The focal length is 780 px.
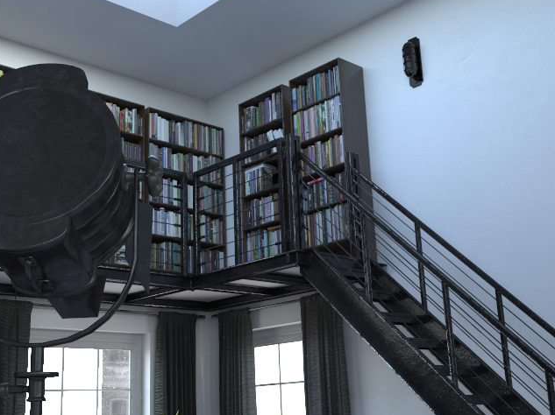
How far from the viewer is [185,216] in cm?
602

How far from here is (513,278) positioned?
197 inches

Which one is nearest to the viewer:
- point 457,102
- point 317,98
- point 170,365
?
point 457,102

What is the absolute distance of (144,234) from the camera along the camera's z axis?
1.68m

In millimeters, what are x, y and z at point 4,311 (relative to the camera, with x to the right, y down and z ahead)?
(-2006, 764, 5715)

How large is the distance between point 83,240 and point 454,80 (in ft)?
15.1

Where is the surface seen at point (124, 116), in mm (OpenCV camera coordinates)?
(-1319, -780, 6662)

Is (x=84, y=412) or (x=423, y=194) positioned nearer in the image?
(x=423, y=194)

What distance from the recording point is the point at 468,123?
17.8ft

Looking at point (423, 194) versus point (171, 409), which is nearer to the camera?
point (423, 194)

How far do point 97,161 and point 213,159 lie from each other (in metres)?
5.96

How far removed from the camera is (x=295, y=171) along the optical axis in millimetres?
5321

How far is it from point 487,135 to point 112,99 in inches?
125

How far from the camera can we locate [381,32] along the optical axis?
6.15 meters

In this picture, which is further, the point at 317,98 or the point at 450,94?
the point at 317,98

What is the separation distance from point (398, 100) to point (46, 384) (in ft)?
11.5

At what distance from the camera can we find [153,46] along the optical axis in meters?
6.56

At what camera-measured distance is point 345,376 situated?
5.81m

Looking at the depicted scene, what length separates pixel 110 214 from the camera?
4.56 ft

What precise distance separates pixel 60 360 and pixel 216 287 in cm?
139

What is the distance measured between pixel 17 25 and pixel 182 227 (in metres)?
2.07

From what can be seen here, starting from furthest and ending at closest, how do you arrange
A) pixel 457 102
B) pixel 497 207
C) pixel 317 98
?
pixel 317 98
pixel 457 102
pixel 497 207

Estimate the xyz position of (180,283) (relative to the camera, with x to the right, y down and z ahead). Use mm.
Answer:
(-734, 571, 5861)
